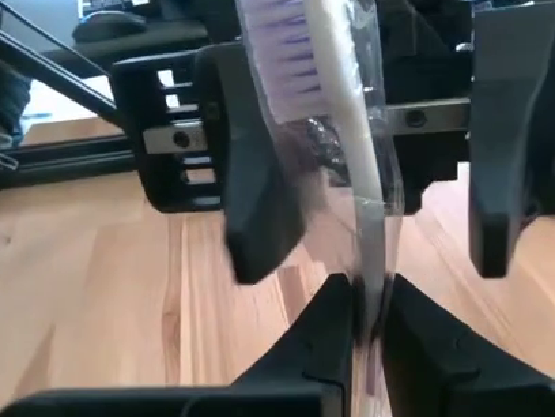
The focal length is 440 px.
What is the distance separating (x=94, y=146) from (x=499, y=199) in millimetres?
599

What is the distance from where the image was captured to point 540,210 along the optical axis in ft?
0.407

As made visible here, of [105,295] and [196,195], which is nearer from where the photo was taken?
[196,195]

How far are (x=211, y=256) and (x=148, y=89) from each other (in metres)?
0.298

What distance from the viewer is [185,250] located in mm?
450

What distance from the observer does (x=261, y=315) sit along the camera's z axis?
1.224 feet

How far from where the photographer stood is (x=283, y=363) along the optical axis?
0.207 ft

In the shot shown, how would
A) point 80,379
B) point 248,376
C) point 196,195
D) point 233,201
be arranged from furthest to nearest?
point 80,379 > point 196,195 > point 233,201 > point 248,376

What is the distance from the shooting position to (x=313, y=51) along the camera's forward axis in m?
0.087

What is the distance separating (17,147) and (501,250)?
0.657 metres

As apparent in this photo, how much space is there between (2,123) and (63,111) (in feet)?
0.497

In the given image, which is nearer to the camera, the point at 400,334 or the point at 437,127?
the point at 400,334

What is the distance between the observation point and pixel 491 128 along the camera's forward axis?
0.292ft

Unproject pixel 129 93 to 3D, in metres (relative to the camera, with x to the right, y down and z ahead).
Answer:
(-0.049, -0.038, 0.154)

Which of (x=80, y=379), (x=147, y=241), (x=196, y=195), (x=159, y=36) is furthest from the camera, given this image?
(x=159, y=36)

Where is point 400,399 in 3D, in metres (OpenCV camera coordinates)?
(0.022, 0.035, 0.078)

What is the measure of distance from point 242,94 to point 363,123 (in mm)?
47

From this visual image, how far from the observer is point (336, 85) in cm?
8.8

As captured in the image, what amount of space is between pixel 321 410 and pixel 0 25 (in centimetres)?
61.5

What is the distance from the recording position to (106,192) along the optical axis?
54.8cm

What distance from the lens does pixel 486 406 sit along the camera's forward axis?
0.150 feet

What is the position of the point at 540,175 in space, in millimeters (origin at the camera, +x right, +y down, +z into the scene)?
(76, -10, 119)
